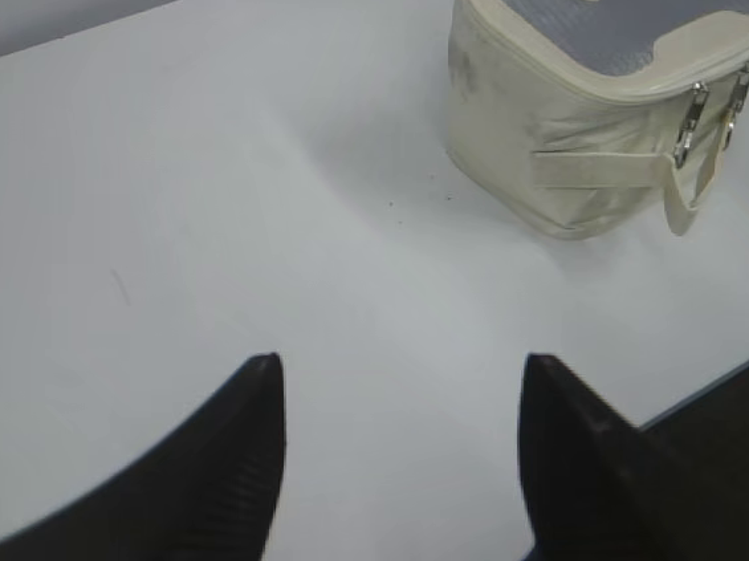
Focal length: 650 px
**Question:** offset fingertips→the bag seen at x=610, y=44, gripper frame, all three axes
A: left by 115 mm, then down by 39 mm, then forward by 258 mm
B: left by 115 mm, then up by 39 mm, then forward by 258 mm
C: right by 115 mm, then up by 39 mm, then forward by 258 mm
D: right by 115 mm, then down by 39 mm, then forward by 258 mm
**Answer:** C: right by 115 mm, then up by 39 mm, then forward by 258 mm

